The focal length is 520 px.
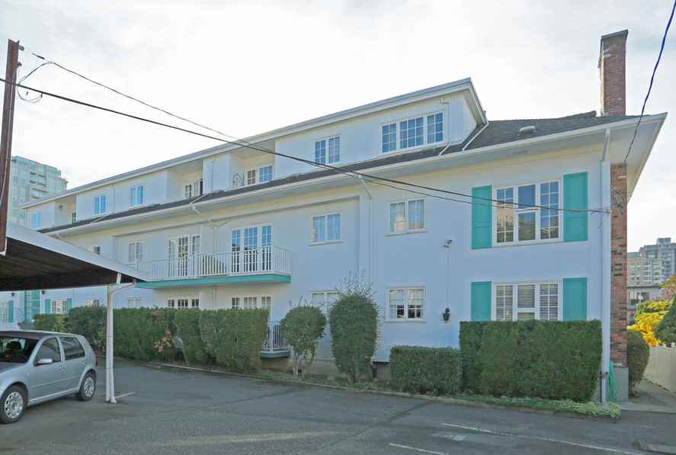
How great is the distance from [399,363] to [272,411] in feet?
12.8

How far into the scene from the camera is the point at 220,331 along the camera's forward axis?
1599cm

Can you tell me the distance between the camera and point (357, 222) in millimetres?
17074

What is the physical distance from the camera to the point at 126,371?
52.3 ft

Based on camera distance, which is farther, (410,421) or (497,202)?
(497,202)

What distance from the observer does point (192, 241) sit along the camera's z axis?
21.9m

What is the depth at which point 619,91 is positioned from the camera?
622 inches

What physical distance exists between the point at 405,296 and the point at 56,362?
952 cm

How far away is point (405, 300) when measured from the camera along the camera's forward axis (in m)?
15.7

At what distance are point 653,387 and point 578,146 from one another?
8.10m

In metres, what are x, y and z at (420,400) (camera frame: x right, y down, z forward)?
(1.93, 4.07, 12.36)

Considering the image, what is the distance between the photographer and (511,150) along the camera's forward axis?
1385cm

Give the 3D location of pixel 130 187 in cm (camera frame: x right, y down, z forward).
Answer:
(-1040, -203, 2570)

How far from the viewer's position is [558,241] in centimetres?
1361

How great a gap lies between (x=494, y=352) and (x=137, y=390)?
8552mm

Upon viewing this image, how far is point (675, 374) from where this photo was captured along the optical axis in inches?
577

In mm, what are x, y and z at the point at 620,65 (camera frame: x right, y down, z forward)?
(8437, -4832, 15952)

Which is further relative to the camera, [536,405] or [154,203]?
[154,203]

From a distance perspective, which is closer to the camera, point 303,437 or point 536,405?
point 303,437

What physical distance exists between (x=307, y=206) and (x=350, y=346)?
591cm

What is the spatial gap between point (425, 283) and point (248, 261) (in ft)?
21.9

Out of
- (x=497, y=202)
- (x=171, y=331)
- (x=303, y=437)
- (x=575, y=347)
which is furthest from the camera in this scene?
(x=171, y=331)

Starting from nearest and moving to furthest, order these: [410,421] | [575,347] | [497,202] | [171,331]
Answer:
[410,421] → [575,347] → [497,202] → [171,331]
